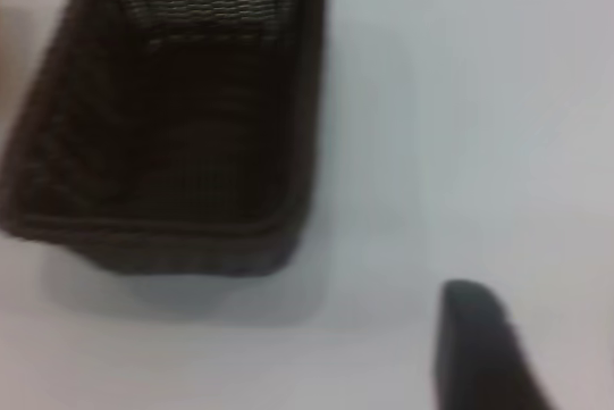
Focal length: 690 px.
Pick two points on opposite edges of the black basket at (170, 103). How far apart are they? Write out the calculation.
Real span ≈ 19.1 cm
Opposite edges: (28, 93), (318, 113)
Apparent span = √((318 − 28)² + (113 − 93)²) = 291 px
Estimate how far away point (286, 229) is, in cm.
41.0
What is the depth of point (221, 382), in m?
0.445
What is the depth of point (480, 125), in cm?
56.7
